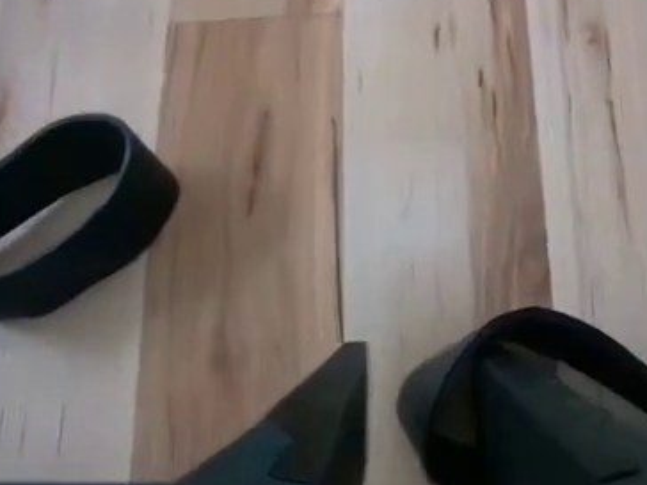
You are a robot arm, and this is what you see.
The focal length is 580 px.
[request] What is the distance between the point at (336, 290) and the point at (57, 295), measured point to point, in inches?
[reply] 2 in.
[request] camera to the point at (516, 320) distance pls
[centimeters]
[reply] 11 cm.
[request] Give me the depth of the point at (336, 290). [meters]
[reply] 0.12 m.
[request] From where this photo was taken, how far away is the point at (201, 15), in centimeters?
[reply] 15 cm.
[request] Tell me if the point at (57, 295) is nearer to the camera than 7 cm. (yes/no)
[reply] No.
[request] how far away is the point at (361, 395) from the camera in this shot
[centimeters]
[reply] 9 cm.
